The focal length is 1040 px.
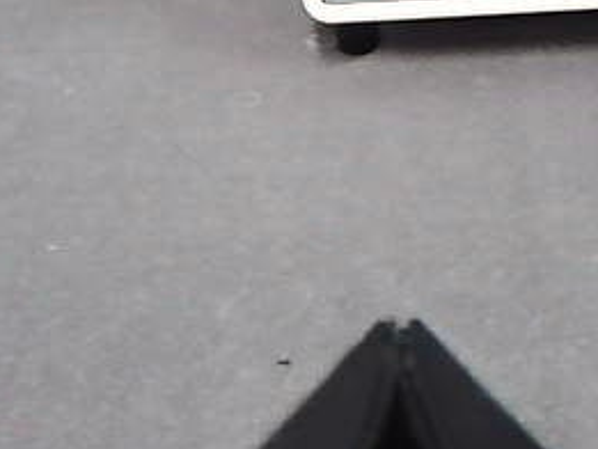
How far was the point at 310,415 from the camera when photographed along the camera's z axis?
0.10 meters

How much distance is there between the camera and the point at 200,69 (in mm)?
442

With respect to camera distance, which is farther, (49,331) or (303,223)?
(303,223)

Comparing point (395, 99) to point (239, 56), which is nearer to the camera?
point (395, 99)

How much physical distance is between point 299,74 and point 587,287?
17.0 cm

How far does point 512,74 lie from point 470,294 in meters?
0.13

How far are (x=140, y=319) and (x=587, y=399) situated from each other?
0.437 feet

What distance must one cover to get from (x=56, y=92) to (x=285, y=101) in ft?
0.32

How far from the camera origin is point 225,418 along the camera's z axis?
286 millimetres

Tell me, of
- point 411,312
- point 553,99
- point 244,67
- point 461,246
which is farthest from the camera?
point 244,67

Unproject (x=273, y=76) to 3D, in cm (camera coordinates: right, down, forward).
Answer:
(-1.1, -6.2, 43.3)

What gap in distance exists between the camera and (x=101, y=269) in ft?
1.12

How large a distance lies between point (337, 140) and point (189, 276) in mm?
86

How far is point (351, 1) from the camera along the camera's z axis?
40.4 cm

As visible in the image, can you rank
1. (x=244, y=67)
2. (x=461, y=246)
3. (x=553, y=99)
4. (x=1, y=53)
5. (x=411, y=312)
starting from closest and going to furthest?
(x=411, y=312), (x=461, y=246), (x=553, y=99), (x=244, y=67), (x=1, y=53)

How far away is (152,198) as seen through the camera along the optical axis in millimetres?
371

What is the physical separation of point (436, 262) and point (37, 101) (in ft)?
0.63

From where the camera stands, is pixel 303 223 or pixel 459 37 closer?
pixel 303 223

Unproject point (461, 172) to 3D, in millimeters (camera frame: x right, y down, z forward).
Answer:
(57, -18, 363)

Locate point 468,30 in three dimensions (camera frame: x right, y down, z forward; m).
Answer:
(0.074, -0.085, 0.447)

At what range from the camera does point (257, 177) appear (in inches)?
14.75

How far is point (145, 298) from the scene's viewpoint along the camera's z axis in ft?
1.08

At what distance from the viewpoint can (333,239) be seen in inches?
13.42
